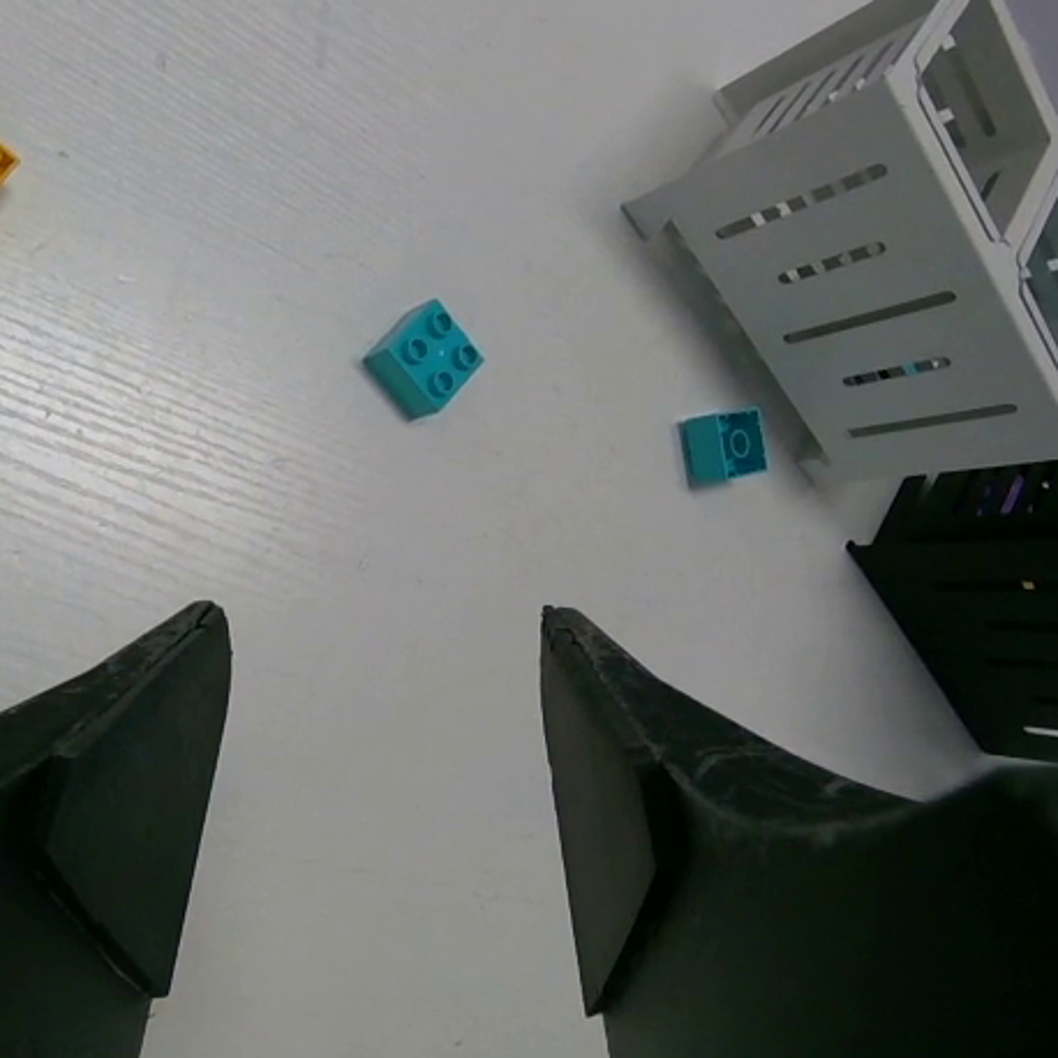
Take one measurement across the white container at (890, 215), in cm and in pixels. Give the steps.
Actual size ≈ 21.9 cm
Edges: (785, 53), (1020, 461)
Size in pixels = √((1020 − 785)² + (461 − 53)²) = 471 px
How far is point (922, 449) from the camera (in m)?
0.430
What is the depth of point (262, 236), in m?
0.330
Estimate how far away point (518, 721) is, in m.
0.378
